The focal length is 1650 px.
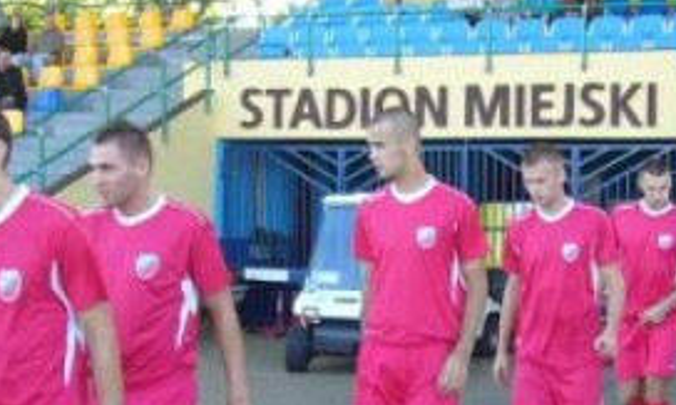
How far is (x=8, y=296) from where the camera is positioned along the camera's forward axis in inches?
190

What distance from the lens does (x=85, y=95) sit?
2457 centimetres

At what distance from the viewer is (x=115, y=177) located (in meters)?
6.05

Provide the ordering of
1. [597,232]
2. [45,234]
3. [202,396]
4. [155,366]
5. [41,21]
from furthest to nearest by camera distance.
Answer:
[41,21]
[202,396]
[597,232]
[155,366]
[45,234]

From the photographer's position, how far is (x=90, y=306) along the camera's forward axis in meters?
4.90

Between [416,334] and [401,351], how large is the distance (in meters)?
0.10

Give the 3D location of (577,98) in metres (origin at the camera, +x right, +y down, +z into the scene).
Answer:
(3.02, -1.31, 20.70)

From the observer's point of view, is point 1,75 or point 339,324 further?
point 1,75

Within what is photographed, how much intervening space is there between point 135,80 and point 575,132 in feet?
25.2

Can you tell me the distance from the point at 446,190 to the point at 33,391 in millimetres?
2660

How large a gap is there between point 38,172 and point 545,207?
13491 millimetres

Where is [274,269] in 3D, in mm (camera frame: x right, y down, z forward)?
(-878, 934, 22936)

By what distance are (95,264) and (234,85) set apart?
709 inches

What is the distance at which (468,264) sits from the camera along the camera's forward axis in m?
7.02

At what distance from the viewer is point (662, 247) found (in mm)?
10459

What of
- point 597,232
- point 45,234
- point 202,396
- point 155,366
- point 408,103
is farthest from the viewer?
point 408,103

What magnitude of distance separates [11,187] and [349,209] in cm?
1432

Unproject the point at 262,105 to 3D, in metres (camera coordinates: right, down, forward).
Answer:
(-1.03, -1.32, 22.66)

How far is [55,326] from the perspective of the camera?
16.1 ft

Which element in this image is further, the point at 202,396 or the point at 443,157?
the point at 443,157

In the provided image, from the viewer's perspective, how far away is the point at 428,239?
275 inches

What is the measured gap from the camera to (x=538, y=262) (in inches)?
333

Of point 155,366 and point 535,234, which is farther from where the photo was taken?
point 535,234
